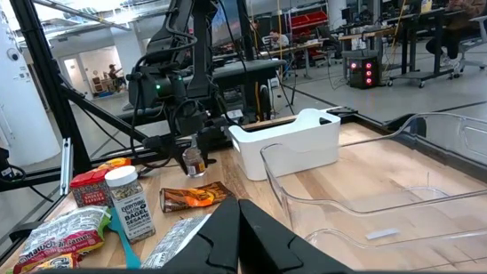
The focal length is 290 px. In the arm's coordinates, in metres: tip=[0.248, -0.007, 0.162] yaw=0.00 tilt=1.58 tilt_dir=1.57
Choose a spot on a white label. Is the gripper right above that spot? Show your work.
White label: pixel (131, 207)
Where the gripper would land: below the picture
Error right in the picture ≈ -0.154 m
Error up in the picture ≈ 0.277 m
Picture right, in the arm's axes = (cos(yaw), sin(yaw)) = (cos(0.00), sin(0.00)) = (1.000, 0.000)
Picture up, in the arm's axes = (-sin(yaw), cos(yaw)) = (0.000, 1.000)
Move = error right × picture right + error up × picture up = -0.154 × (1.000, 0.000) + 0.277 × (0.000, 1.000) = (-0.154, 0.277) m
Target = tip + move = (0.248, -0.007) + (-0.154, 0.277) = (0.094, 0.270) m
Distance to move = √((-0.154)² + 0.277²) = 0.317 m
Lined up (within 0.02 m)? 0.317 ≥ 0.02, so no
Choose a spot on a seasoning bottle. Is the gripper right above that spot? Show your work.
Seasoning bottle: pixel (121, 178)
Where the gripper would land: below the picture
Error right in the picture ≈ -0.154 m
Error up in the picture ≈ 0.272 m
Picture right, in the arm's axes = (cos(yaw), sin(yaw)) = (cos(0.00), sin(0.00)) = (1.000, 0.000)
Picture up, in the arm's axes = (-sin(yaw), cos(yaw)) = (0.000, 1.000)
Move = error right × picture right + error up × picture up = -0.154 × (1.000, 0.000) + 0.272 × (0.000, 1.000) = (-0.154, 0.272) m
Target = tip + move = (0.248, -0.007) + (-0.154, 0.272) = (0.094, 0.265) m
Distance to move = √((-0.154)² + 0.272²) = 0.313 m
Lined up (within 0.02 m)? 0.313 ≥ 0.02, so no
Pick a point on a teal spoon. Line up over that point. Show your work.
Teal spoon: pixel (131, 259)
Where the gripper would land: below the picture
Error right in the picture ≈ -0.157 m
Error up in the picture ≈ 0.229 m
Picture right, in the arm's axes = (cos(yaw), sin(yaw)) = (cos(0.00), sin(0.00)) = (1.000, 0.000)
Picture up, in the arm's axes = (-sin(yaw), cos(yaw)) = (0.000, 1.000)
Move = error right × picture right + error up × picture up = -0.157 × (1.000, 0.000) + 0.229 × (0.000, 1.000) = (-0.157, 0.229) m
Target = tip + move = (0.248, -0.007) + (-0.157, 0.229) = (0.091, 0.222) m
Distance to move = √((-0.157)² + 0.229²) = 0.278 m
Lined up already (within 0.02 m)? 0.278 ≥ 0.02, so no
